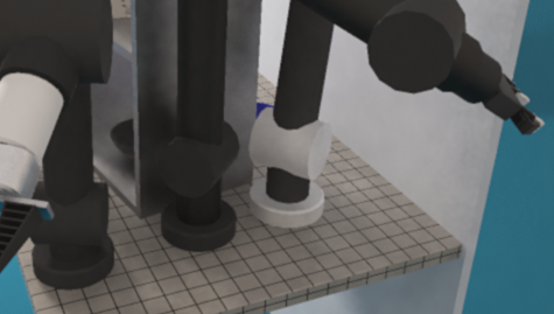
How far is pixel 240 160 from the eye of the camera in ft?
4.506

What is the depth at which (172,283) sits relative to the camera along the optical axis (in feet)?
3.756

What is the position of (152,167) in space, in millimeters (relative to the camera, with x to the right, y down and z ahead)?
(-209, 18, 1252)

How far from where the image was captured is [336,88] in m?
1.560

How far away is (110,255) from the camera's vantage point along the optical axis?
3.744 feet

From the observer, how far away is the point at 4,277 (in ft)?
7.035

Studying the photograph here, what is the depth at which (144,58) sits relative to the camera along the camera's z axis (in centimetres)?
114.9

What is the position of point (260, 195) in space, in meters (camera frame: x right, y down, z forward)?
(-0.029, 0.067, 1.312)

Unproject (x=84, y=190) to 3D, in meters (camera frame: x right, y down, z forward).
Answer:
(-0.279, 0.049, 1.077)

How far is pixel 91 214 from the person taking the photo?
1.074 metres

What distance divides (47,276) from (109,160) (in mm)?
361

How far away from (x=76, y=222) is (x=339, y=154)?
0.627m

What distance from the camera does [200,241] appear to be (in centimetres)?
120.1

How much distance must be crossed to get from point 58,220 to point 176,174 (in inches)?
7.62

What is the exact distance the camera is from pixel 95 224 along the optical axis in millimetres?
1076
